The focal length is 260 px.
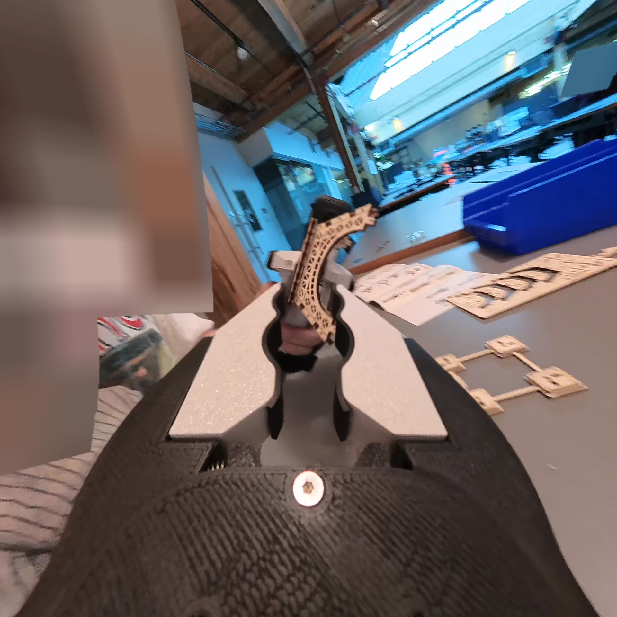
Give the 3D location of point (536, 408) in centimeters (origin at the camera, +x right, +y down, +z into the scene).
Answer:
(17.2, 7.5, 19.5)

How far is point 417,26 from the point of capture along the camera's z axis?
175.34 inches

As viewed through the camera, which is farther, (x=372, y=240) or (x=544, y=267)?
(x=372, y=240)

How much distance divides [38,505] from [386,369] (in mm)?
268

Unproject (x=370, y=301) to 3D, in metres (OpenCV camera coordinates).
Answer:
(0.125, -0.015, 0.525)

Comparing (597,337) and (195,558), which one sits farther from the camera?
(597,337)

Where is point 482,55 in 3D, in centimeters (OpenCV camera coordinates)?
(328.9, -478.9, 489.2)

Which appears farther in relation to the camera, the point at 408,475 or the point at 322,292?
the point at 322,292

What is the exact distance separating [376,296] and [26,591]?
1.685ft

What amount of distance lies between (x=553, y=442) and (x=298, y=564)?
21.3 centimetres

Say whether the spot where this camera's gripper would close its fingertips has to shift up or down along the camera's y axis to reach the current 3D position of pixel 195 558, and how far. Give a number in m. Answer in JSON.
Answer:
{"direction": "down", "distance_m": 0.054}

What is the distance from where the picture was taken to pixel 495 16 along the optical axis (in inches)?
181.04

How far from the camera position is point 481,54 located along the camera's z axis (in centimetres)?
488.5

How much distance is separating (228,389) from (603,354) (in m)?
0.30

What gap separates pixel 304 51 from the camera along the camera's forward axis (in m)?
3.75

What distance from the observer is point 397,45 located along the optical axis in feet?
15.21

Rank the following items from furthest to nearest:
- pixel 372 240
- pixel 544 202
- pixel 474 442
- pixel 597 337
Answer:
pixel 372 240 → pixel 544 202 → pixel 597 337 → pixel 474 442

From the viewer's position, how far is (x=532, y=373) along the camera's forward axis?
223 millimetres

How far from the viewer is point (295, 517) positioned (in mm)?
46

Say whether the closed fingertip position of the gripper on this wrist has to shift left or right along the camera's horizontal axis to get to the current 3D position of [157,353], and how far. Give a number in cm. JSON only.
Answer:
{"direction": "left", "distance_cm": 19.0}

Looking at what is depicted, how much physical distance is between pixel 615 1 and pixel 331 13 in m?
4.54

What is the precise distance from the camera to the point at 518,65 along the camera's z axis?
4.85 m

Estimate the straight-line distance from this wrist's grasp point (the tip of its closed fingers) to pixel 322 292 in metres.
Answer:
0.05

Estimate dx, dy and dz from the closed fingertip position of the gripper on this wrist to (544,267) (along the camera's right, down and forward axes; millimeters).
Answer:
(324, -41, 203)

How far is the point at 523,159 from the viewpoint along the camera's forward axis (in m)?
3.97

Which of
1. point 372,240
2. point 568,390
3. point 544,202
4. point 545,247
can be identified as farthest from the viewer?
point 372,240

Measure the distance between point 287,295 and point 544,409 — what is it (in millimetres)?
207
